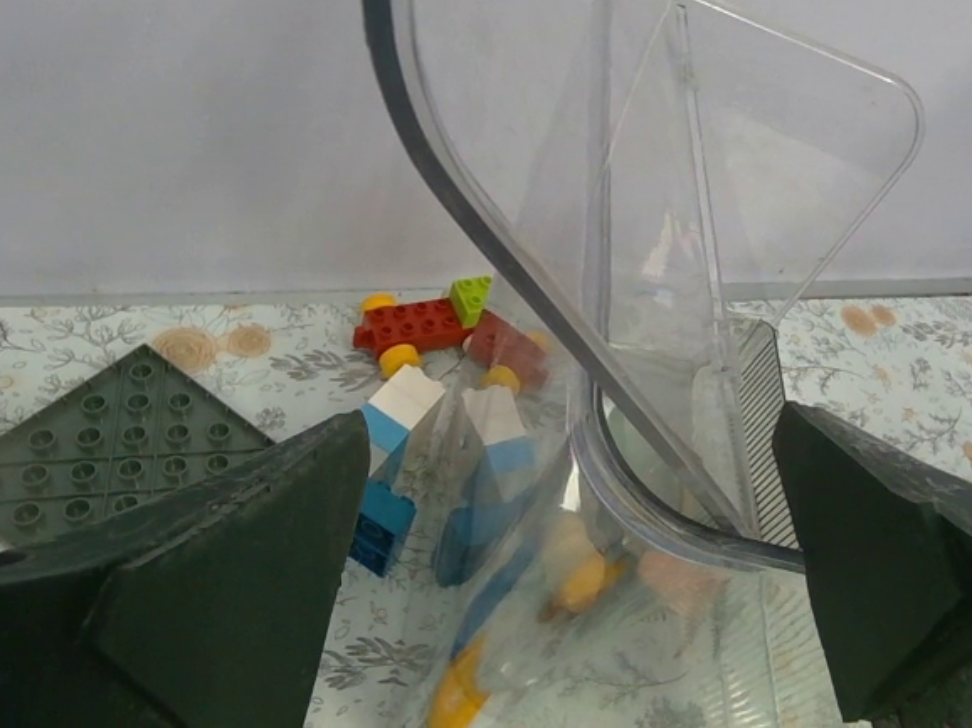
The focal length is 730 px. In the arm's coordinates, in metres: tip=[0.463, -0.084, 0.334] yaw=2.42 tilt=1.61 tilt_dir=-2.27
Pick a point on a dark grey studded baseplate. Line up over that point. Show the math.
Dark grey studded baseplate: pixel (103, 444)
Spot straight below the gripper: below the picture
Offset right in the picture ≈ -0.191 m
Offset up in the picture ≈ 0.145 m
Picture right, in the arm's axes = (cos(yaw), sin(yaw)) = (cos(2.42), sin(2.42)) = (-0.751, 0.661)
Picture up, in the arm's axes = (-sin(yaw), cos(yaw)) = (-0.661, -0.751)
Move = offset right · picture right + offset up · picture up = -0.191 · (-0.751, 0.661) + 0.145 · (-0.661, -0.751) = (0.048, -0.235) m
New position = tip + move = (0.463, -0.084) + (0.048, -0.235) = (0.511, -0.319) m
Length of the move = √(0.048² + (-0.235)²) = 0.240 m
Lined up already (within 0.02 m)? 0.240 ≥ 0.02, so no
